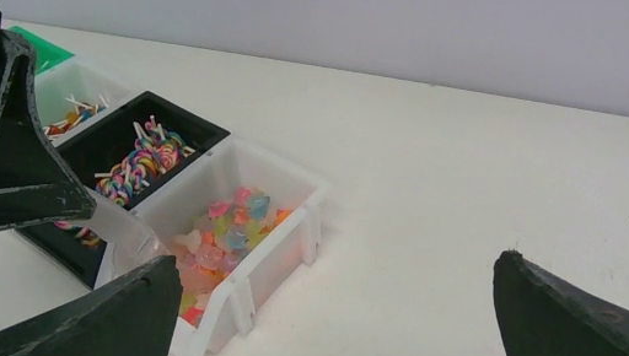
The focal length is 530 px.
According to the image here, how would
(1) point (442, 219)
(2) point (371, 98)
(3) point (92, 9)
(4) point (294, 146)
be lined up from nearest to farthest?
(1) point (442, 219)
(4) point (294, 146)
(2) point (371, 98)
(3) point (92, 9)

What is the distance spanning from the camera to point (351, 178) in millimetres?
575

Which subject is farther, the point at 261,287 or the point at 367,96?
the point at 367,96

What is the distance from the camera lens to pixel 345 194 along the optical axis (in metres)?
0.559

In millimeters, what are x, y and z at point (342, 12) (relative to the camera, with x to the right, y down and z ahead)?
(35, -204, 664)

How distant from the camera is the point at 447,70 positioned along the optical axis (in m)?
0.670

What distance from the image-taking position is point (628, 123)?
62.6 centimetres

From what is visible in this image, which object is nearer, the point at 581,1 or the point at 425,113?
the point at 581,1

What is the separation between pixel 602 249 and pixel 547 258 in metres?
0.057

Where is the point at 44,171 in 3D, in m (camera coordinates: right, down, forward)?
(-0.144, -0.003, 0.291)

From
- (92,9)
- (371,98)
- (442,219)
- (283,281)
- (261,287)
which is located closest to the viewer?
(261,287)

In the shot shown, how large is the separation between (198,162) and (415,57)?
0.329m

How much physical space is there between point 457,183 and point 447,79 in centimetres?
17.4

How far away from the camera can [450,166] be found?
58.4 cm

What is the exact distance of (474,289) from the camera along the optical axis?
0.468 meters

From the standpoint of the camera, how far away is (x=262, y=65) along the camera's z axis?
0.743 meters

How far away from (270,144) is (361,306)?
239 mm

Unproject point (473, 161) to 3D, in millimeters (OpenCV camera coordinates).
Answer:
(179, -18, 589)

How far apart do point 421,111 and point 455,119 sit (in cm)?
4.2

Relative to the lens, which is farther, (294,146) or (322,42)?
(322,42)

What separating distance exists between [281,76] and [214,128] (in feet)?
0.740

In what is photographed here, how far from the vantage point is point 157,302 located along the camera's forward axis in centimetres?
13.1

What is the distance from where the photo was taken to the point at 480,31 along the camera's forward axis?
619mm
